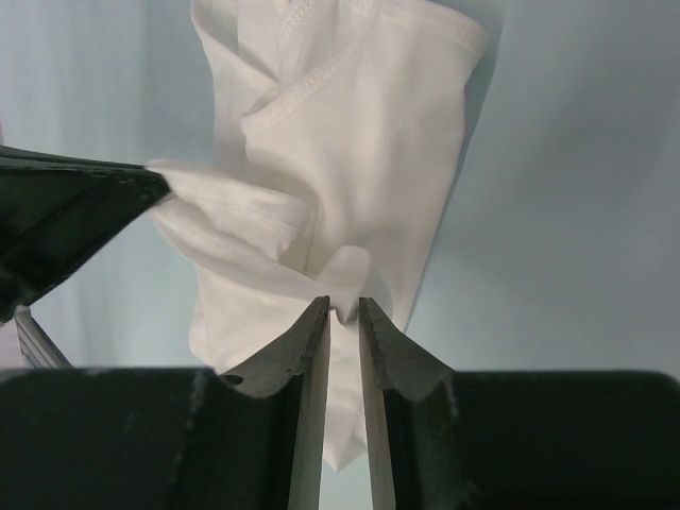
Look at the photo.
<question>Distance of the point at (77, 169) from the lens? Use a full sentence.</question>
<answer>The point at (77, 169) has a depth from the camera of 19.2 centimetres.</answer>
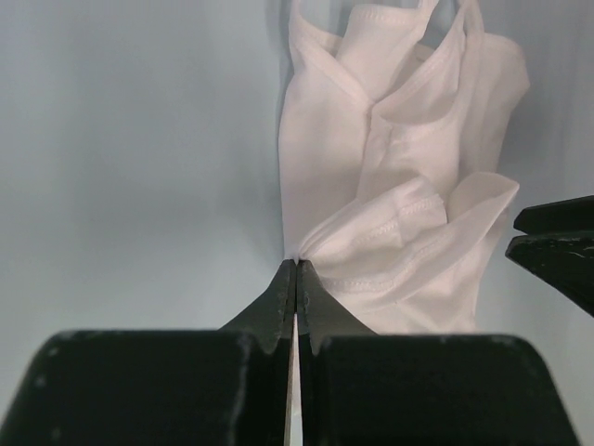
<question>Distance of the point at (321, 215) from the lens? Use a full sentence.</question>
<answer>The point at (321, 215) has a depth from the camera of 18.3 centimetres.</answer>
